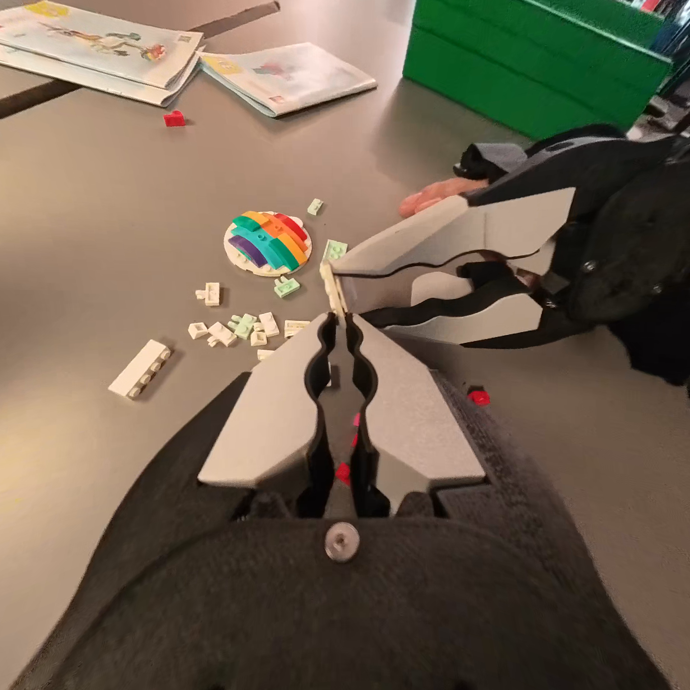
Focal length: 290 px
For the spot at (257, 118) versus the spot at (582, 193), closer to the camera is the spot at (582, 193).
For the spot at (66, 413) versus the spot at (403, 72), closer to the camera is the spot at (66, 413).
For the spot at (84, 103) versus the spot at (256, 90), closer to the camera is the spot at (84, 103).
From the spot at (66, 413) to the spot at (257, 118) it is 307 millimeters.
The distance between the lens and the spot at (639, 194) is 112 millimeters.
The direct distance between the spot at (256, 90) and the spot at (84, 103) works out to 155 millimeters.
